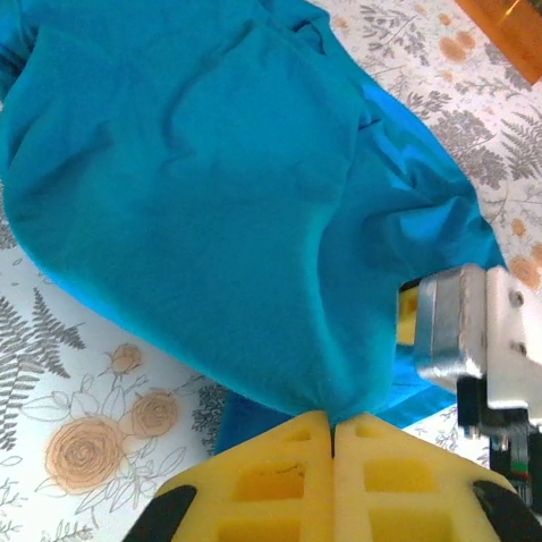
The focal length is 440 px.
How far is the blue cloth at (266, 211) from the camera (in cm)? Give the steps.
Physical span ≈ 35.5 cm
Endpoints: (6, 211), (479, 211)
Apparent span = 479 − 6 = 473 px
Distance = focal length × physical span ÷ apparent span = 440 × 35.5 ÷ 473 = 33.0 cm
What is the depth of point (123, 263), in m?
0.261
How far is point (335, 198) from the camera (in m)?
0.354
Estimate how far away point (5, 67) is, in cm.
31.1
